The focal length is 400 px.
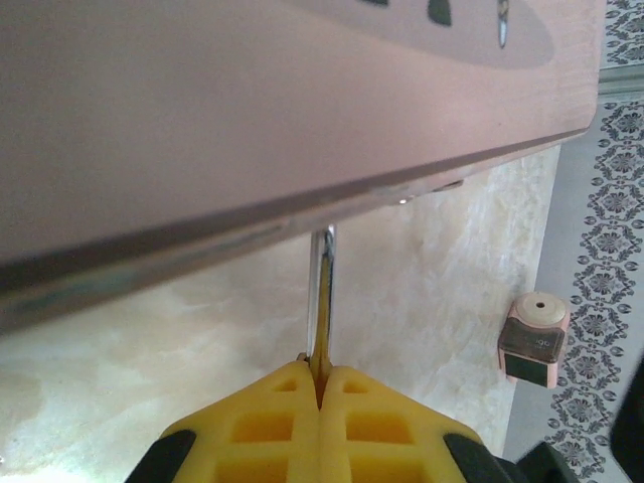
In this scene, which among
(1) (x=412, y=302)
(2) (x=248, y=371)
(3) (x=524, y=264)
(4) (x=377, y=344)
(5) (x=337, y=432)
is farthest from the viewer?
(3) (x=524, y=264)

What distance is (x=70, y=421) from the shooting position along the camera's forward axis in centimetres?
10.1

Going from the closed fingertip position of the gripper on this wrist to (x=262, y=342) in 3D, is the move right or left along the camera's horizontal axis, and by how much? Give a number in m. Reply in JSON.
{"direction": "left", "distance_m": 0.021}

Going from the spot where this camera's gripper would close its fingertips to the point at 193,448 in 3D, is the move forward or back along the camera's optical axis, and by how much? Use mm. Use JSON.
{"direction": "back", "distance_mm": 34}

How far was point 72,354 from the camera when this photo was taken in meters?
0.100

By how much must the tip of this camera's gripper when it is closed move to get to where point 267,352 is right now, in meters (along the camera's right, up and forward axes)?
(-0.020, -0.008, 0.060)

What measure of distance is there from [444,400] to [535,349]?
0.488ft

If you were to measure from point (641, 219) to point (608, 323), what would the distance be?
0.497 ft

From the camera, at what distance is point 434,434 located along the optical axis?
63 mm

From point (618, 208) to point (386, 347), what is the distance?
20.77 inches

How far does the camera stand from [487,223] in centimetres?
34.3

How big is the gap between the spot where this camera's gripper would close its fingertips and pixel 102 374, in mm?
60

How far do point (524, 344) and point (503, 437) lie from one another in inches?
7.15

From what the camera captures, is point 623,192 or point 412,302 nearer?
point 412,302

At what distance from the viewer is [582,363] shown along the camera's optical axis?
550mm

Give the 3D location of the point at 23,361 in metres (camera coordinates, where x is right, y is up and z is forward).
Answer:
(-0.068, -0.027, 0.092)

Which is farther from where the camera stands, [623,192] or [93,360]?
[623,192]

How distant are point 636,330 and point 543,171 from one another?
0.253 meters

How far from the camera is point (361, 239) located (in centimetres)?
19.4

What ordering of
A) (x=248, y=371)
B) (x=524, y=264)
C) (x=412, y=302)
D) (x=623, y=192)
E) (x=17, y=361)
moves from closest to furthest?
1. (x=17, y=361)
2. (x=248, y=371)
3. (x=412, y=302)
4. (x=524, y=264)
5. (x=623, y=192)

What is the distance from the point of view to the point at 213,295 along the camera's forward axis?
0.131 metres

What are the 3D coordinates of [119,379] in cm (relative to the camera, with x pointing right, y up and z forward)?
(-5.5, -3.8, 11.0)

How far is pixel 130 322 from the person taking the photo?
0.110 meters

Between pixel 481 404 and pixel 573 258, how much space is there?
0.310m

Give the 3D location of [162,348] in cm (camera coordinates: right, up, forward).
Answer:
(-4.6, -3.1, 11.9)

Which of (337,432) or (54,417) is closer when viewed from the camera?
(337,432)

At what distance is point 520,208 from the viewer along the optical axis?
16.80 inches
